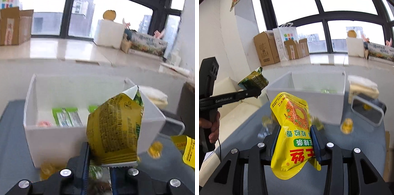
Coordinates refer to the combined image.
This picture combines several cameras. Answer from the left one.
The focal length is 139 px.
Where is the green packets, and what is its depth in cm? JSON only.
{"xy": [67, 117], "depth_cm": 38.6}
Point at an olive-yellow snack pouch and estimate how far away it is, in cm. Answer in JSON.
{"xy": [116, 130], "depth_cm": 8.6}
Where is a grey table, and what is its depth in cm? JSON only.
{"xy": [11, 157], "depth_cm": 25.5}
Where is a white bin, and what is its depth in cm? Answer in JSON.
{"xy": [47, 136], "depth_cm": 20.8}
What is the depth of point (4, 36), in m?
0.534
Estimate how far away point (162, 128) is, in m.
0.405
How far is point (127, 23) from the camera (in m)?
0.852
